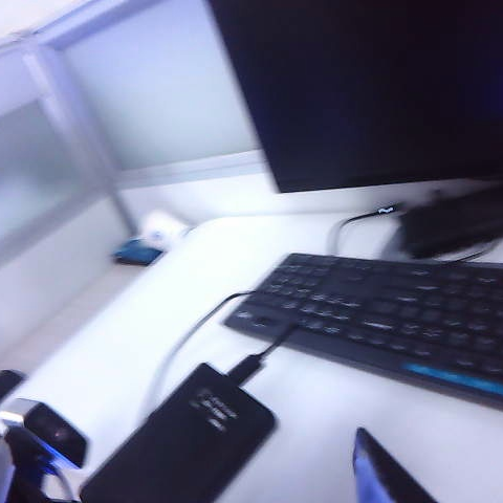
Panning which way, right or left, would be a mistake if you want the keyboard at 411,326 centred in the shot? left
If a printed copy of the photo were rotated by 180 degrees twice, where would the keyboard at 411,326 be, right or left? right
